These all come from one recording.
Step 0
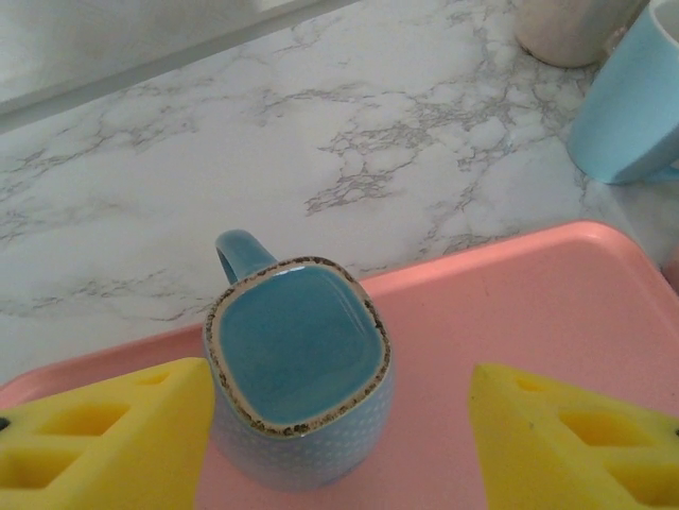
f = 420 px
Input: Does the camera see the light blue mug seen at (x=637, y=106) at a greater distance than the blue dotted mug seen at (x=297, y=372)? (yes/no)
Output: Yes.
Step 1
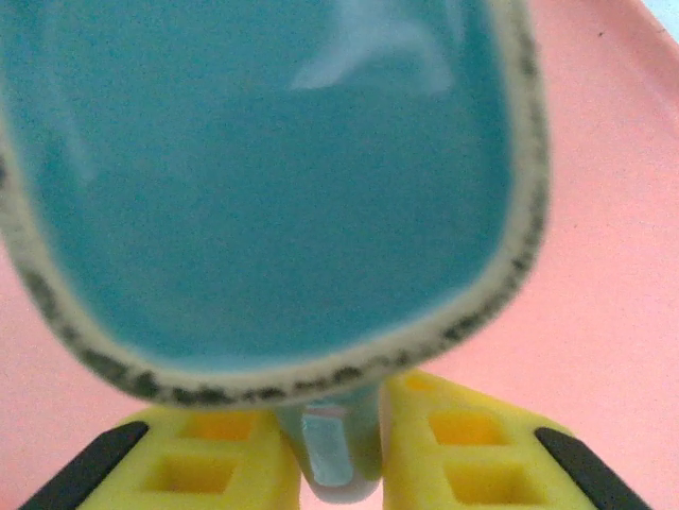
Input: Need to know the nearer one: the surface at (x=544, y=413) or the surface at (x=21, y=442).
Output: That's the surface at (x=21, y=442).
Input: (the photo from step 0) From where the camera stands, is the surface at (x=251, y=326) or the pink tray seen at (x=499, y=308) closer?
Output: The surface at (x=251, y=326), it seems.
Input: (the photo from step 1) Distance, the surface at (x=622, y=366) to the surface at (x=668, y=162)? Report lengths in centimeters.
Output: Straight line: 7.8 cm.
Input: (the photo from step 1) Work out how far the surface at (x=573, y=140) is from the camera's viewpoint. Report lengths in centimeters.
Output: It's roughly 14.7 cm from the lens.
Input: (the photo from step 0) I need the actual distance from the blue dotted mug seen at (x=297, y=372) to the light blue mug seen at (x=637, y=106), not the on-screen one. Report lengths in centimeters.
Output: I'd say 26.4 cm.
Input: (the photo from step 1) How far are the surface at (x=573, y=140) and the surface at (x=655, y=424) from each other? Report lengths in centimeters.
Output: approx 11.5 cm
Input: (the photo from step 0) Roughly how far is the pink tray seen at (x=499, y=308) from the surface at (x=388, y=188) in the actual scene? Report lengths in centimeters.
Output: ~10.6 cm
